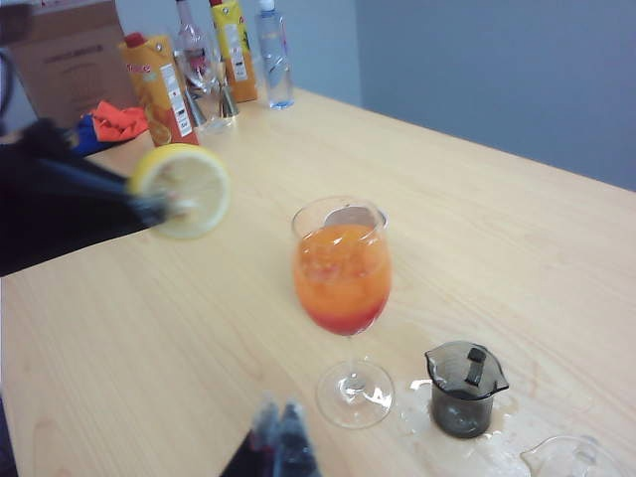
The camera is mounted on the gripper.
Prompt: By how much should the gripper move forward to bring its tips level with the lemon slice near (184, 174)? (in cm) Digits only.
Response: 16.6

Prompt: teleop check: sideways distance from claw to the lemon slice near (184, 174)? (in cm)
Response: left: 7.1

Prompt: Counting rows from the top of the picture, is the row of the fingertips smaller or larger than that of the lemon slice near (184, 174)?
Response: larger

